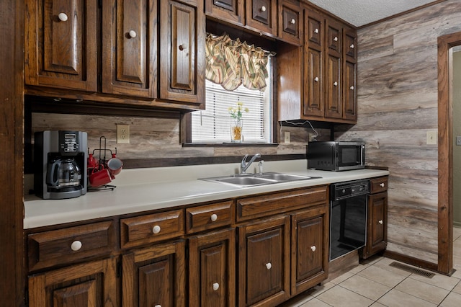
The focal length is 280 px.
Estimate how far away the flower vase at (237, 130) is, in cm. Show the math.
Opposite edges: (236, 119), (237, 142)
Real size: about 20.6 cm
Size in the image = sqrt((237 - 236)^2 + (142 - 119)^2) = 23 px
Distance = focal length * real size / size in the image = 280 * 20.6 / 23 = 250.8 cm
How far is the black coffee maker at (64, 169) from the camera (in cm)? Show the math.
Opposite edges: (60, 130), (60, 199)
Real size: about 32.9 cm
Size in the image = 199 - 130 = 69 px
Distance = focal length * real size / size in the image = 280 * 32.9 / 69 = 133.5 cm
